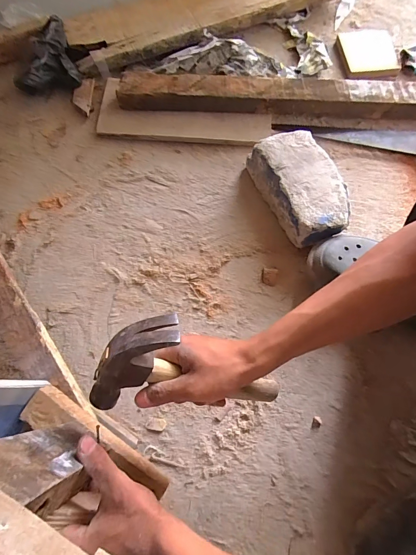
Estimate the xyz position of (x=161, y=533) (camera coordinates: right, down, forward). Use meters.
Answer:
(-0.042, 0.232, 0.284)

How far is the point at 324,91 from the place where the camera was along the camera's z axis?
0.62 m

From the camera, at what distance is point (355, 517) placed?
0.42 meters

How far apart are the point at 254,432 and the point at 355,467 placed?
0.480 ft

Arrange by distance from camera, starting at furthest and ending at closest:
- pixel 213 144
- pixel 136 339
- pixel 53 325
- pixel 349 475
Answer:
1. pixel 213 144
2. pixel 53 325
3. pixel 349 475
4. pixel 136 339

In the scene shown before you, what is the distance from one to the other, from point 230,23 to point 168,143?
32.9 cm

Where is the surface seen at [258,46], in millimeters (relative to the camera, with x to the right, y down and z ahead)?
(114, -526, 717)

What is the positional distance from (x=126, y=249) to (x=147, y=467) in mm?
343

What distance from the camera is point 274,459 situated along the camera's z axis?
1.480ft

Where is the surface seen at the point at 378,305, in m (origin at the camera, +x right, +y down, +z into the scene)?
(0.171, 0.028, 0.314)

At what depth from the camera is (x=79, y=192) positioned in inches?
23.75

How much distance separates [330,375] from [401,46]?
31.40 inches

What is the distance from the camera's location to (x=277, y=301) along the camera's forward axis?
0.53 meters

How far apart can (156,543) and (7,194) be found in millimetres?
613

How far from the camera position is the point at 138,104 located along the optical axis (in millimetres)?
626

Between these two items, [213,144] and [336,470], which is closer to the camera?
[336,470]

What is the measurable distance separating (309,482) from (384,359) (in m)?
0.21

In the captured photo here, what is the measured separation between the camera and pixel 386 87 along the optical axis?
630 millimetres

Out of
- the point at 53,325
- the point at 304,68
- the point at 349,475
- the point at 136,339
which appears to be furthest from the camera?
the point at 304,68

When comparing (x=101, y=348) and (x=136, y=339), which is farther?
(x=101, y=348)

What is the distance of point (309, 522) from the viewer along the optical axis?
1.389ft

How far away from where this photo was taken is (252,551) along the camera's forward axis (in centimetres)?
41.6

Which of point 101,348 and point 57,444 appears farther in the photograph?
point 101,348
